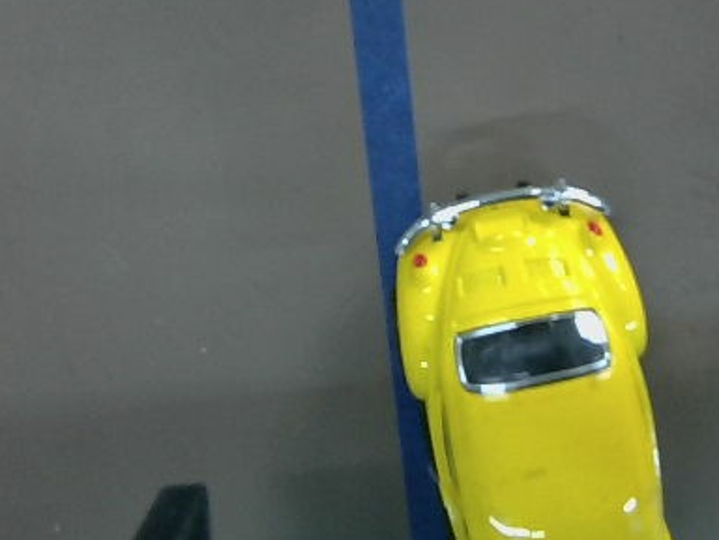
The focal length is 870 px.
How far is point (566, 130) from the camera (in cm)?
17.2
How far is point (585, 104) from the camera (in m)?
0.171
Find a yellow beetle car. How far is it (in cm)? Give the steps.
Pixel: (519, 299)
Opposite edges: (432, 434), (649, 403)
Size in pixels = √((649 - 432)² + (434 - 403)²) = 219 px
Real size ≈ 3.9 cm
Depth = focal length × real size / size in pixels = 870 × 3.9 / 219 = 15.5 cm
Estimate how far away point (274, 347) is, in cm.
18.3
